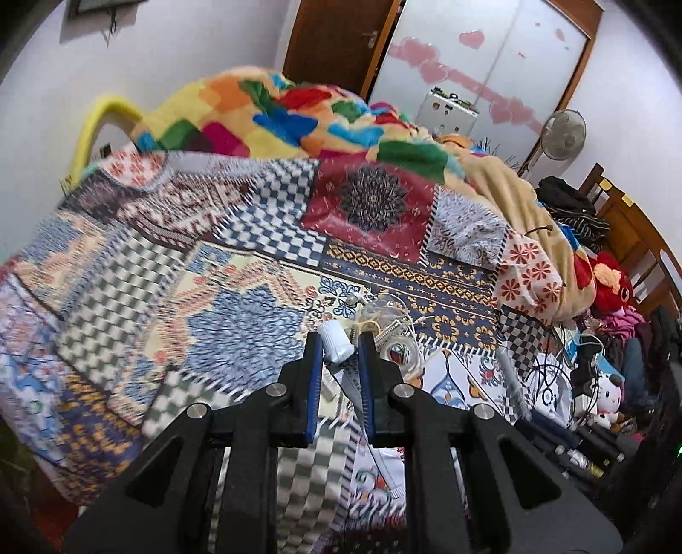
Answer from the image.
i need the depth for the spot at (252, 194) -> In camera coordinates, the spot at (252, 194) has a depth of 16.4 in.
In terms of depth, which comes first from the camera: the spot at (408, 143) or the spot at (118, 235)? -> Of the spot at (408, 143) and the spot at (118, 235), the camera is closer to the spot at (118, 235).
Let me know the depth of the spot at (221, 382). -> Looking through the camera, the spot at (221, 382) is about 8.6 in away.
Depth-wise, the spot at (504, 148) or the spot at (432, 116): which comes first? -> When the spot at (504, 148) and the spot at (432, 116) are compared by distance to the camera, the closer is the spot at (432, 116).
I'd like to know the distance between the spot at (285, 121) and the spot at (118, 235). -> The spot at (285, 121) and the spot at (118, 235) are 18.7 in apart.
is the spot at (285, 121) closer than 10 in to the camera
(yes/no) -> No
